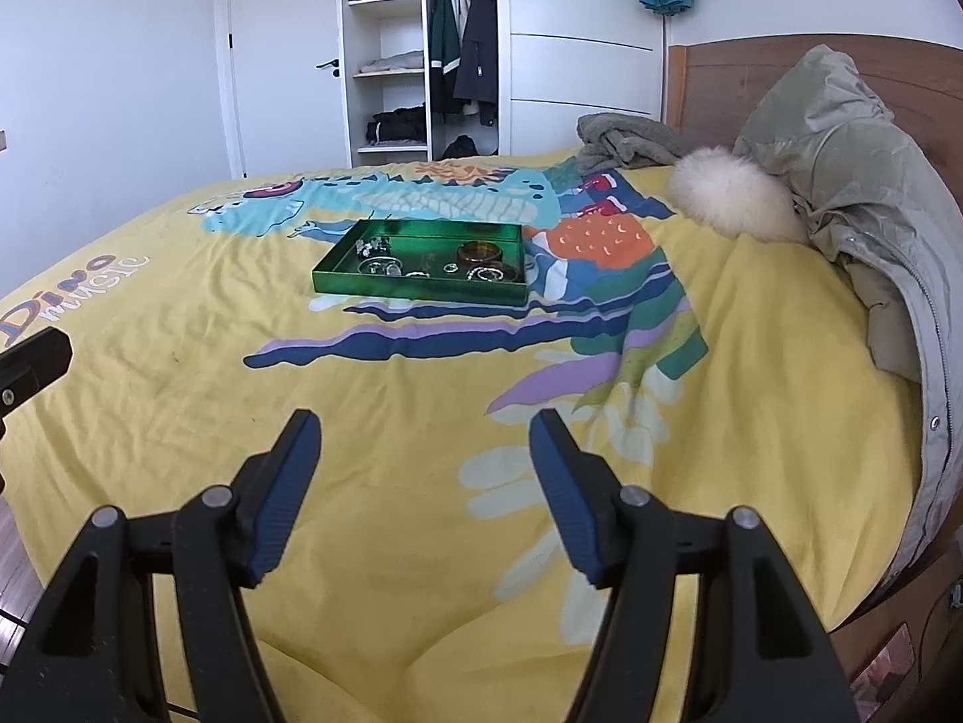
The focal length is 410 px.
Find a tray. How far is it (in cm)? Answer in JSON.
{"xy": [425, 246], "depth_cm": 71.3}
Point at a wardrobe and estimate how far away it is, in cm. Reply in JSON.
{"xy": [585, 71], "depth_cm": 144.0}
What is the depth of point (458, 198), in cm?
92.9
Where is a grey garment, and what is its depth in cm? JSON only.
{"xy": [615, 140], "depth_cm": 88.1}
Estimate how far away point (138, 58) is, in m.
1.543
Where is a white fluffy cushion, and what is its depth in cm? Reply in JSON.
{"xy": [726, 192], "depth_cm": 45.9}
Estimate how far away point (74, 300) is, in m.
0.592
